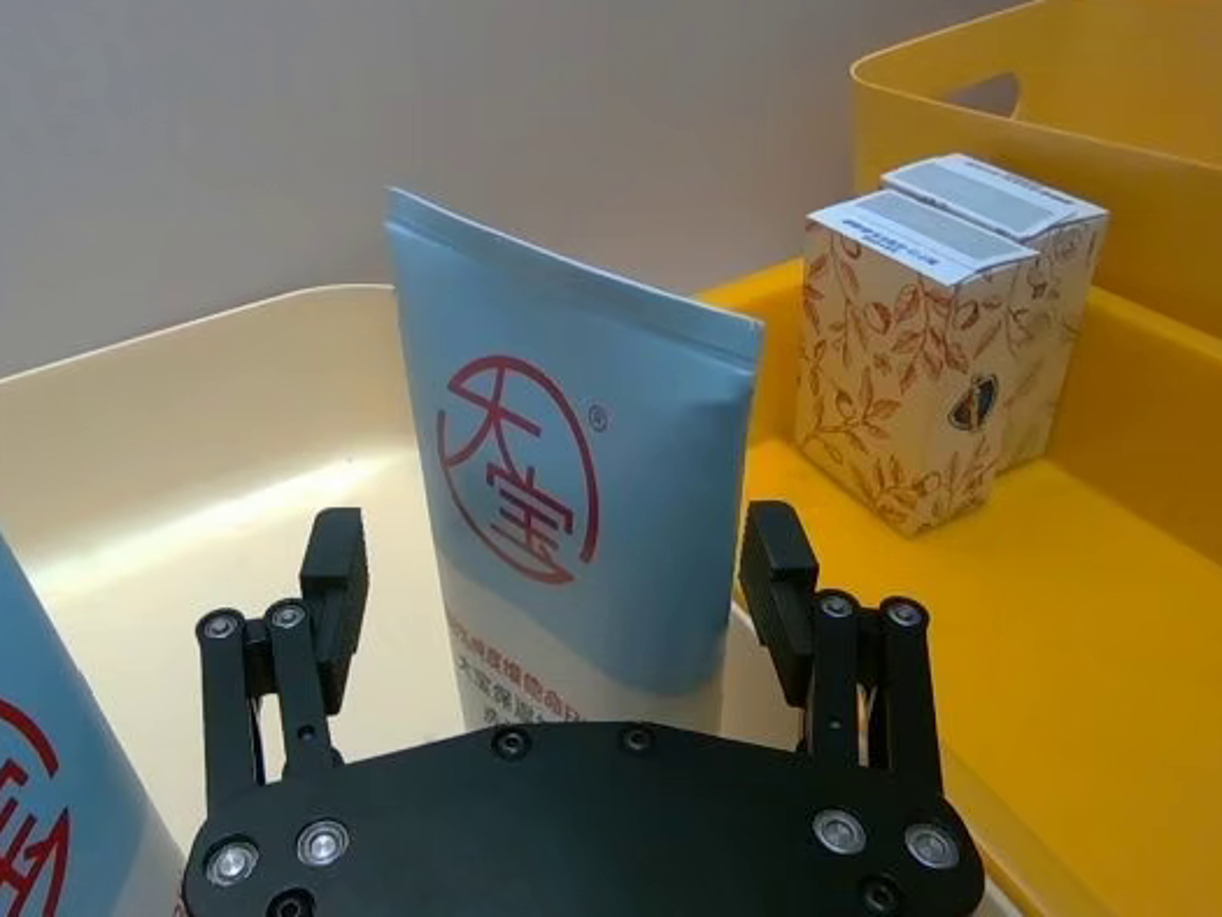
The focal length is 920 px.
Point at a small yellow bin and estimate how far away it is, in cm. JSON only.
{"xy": [1139, 115], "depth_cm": 46.1}
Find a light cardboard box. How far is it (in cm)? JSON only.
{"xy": [906, 359], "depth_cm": 28.2}
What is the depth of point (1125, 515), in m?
0.308
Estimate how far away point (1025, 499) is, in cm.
32.0
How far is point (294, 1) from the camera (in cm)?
31.2
